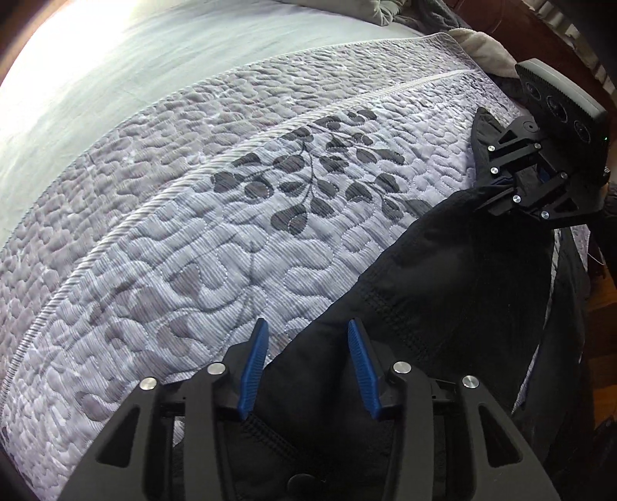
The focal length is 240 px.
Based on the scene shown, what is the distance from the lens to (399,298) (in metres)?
0.134

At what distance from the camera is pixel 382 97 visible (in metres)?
0.245

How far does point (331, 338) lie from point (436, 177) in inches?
7.62

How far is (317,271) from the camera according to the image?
0.157m

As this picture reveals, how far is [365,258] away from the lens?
0.542 feet

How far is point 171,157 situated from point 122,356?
168mm

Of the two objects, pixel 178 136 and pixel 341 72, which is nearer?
pixel 178 136

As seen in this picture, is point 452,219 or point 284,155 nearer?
point 452,219

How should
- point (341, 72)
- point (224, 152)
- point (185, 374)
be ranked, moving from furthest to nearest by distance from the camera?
point (341, 72), point (224, 152), point (185, 374)

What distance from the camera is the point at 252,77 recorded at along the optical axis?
0.238 metres

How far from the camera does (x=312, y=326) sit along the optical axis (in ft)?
0.424

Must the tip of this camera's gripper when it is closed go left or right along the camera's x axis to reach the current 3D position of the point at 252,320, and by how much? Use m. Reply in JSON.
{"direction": "left", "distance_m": 0.034}

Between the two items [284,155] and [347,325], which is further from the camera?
[284,155]

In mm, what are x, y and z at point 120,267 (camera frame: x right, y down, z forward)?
(-134, 7, 129)

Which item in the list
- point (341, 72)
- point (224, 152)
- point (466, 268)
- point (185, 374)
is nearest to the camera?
point (185, 374)

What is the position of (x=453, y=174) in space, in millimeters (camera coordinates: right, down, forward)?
(161, -92, 211)

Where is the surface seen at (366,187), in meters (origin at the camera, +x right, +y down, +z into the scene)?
(0.049, -0.059, 0.188)

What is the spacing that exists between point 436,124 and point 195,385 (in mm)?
358

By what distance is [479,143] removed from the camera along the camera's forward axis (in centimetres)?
22.9

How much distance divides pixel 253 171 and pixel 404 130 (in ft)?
0.593

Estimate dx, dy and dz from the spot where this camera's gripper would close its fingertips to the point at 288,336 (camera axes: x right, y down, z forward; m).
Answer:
(-0.011, 0.014, 0.010)

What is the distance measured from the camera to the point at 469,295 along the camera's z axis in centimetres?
13.9

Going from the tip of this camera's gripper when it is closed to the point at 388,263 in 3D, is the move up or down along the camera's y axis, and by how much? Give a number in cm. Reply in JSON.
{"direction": "up", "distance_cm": 3.1}

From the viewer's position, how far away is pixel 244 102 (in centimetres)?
21.7

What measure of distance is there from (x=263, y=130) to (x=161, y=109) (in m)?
0.147

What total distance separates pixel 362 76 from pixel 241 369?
38.1cm

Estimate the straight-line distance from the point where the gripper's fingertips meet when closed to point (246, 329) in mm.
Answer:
38
